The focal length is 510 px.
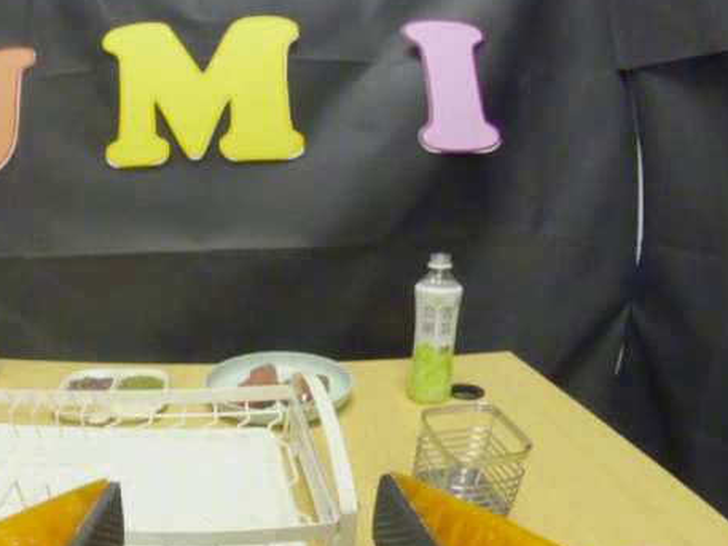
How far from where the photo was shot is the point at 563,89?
3.059ft

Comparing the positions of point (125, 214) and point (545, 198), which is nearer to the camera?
point (125, 214)

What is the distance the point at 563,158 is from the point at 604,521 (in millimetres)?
789

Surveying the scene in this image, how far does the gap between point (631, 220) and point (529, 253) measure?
0.864 feet

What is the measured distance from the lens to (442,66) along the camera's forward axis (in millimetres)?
881

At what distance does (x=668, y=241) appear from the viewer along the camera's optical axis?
887 mm

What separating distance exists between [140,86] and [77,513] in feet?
2.807

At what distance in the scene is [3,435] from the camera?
434 mm

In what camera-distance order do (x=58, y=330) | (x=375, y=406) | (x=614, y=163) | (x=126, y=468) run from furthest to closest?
1. (x=614, y=163)
2. (x=58, y=330)
3. (x=375, y=406)
4. (x=126, y=468)

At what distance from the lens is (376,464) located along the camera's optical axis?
0.490 m

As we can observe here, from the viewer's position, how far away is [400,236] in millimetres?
909

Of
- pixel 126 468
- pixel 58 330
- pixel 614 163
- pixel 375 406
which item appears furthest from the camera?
pixel 614 163

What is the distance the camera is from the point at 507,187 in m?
0.940

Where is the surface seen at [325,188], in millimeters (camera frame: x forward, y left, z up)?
(868, 62, 165)

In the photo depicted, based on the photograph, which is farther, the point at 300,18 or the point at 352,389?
the point at 300,18

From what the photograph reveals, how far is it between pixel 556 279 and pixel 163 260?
0.744m

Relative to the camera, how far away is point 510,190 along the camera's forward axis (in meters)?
0.942

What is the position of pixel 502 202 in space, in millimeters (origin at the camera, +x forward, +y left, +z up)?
(943, -267, 150)

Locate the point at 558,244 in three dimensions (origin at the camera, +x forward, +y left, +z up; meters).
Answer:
(0.969, -0.391, 0.066)

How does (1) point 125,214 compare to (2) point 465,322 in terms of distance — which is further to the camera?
(2) point 465,322

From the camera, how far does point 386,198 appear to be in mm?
890

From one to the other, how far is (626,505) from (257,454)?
37.6 centimetres

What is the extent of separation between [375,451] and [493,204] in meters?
0.600
